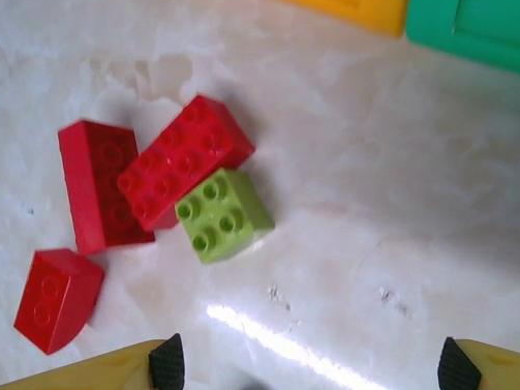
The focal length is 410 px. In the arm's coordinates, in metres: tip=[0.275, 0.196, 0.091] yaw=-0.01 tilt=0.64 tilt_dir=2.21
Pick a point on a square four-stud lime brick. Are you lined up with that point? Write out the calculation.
Square four-stud lime brick: at (224, 214)
Where the gripper would land, going straight down: (388, 299)
Error right in the picture ≈ -0.063 m
Error up in the picture ≈ 0.035 m
Picture right, in the arm's axes = (cos(yaw), sin(yaw)) = (cos(-0.01), sin(-0.01)) = (1.000, -0.010)
Picture up, in the arm's axes = (-sin(yaw), cos(yaw)) = (0.010, 1.000)
Move = error right × picture right + error up × picture up = -0.063 × (1.000, -0.010) + 0.035 × (0.010, 1.000) = (-0.063, 0.036) m
New position = tip + move = (0.275, 0.196) + (-0.063, 0.036) = (0.212, 0.232) m
Distance to move = √((-0.063)² + 0.036²) = 0.073 m
Lined up (within 0.02 m)? 0.073 ≥ 0.02, so no
